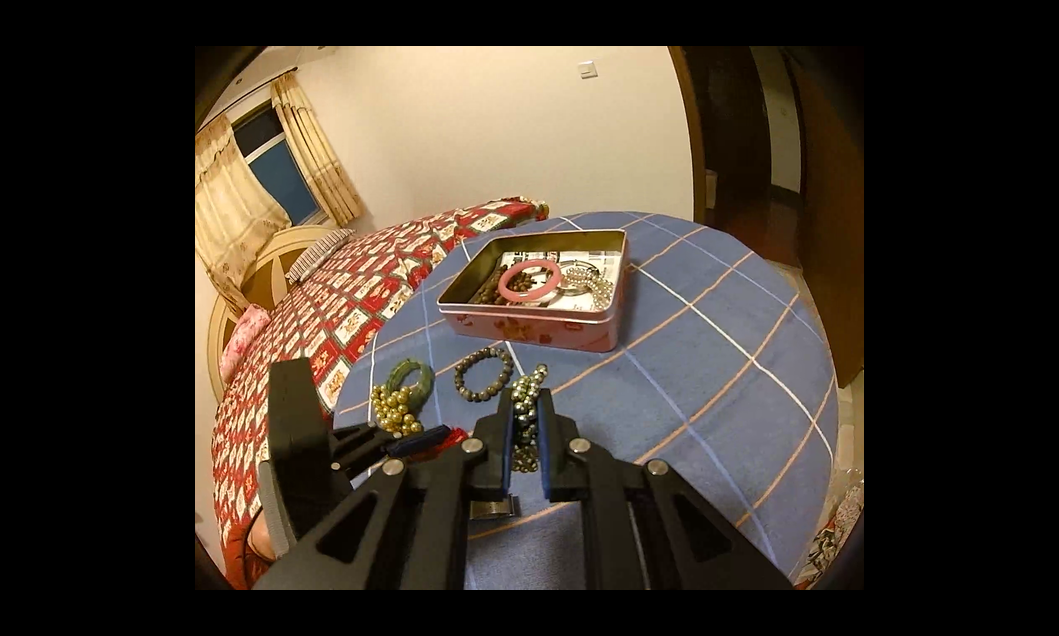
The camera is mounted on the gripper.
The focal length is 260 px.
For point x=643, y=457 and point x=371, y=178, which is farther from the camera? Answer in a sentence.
Depth comparison of point x=643, y=457 and point x=371, y=178: the farther is point x=371, y=178.
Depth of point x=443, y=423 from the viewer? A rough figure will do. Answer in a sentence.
As far as I can tell, point x=443, y=423 is 225 mm from the camera.
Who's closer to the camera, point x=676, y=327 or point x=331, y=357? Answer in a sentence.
Of point x=676, y=327 and point x=331, y=357, the camera is closer to point x=676, y=327.
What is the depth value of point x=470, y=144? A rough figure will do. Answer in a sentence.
Seen from the camera, point x=470, y=144 lies at a depth of 1339 mm.
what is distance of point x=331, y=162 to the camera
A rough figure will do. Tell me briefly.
The distance between the lens and point x=331, y=162 is 1350 mm.
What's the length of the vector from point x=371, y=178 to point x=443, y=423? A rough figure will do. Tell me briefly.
As the crow flies, point x=371, y=178 to point x=443, y=423 is 2622 mm.
